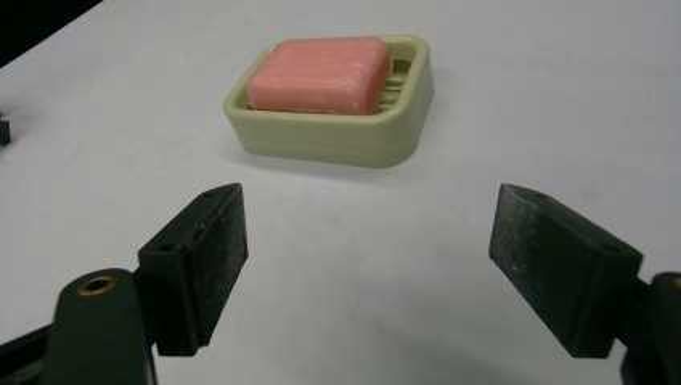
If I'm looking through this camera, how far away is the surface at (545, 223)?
3.1 inches.
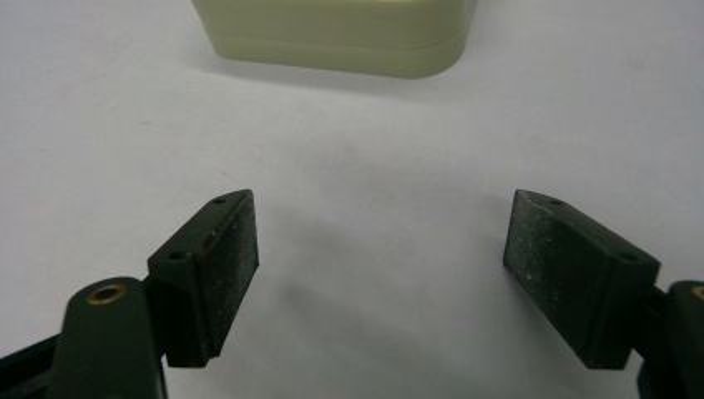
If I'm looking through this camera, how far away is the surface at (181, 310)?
2.6 inches.
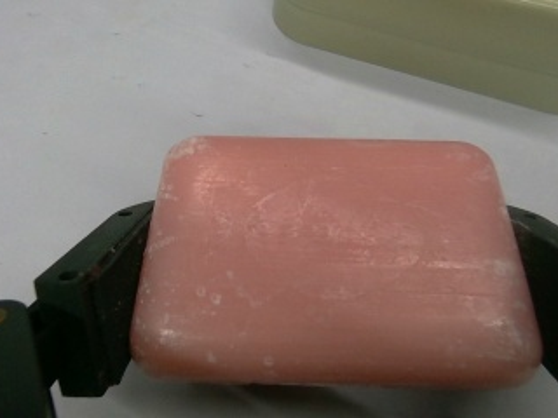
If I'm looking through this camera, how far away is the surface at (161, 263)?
2.7 inches.
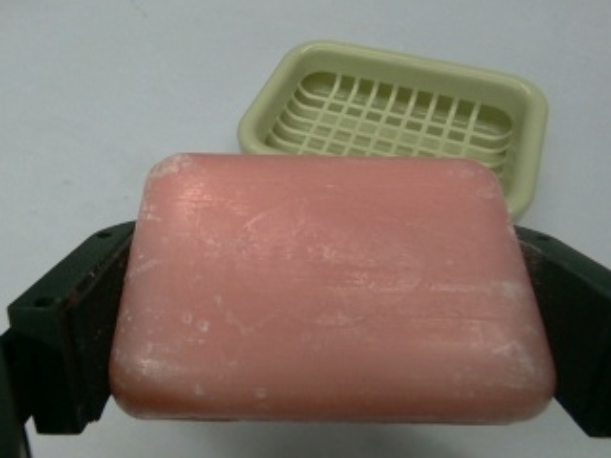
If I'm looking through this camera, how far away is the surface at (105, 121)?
9.2 inches.
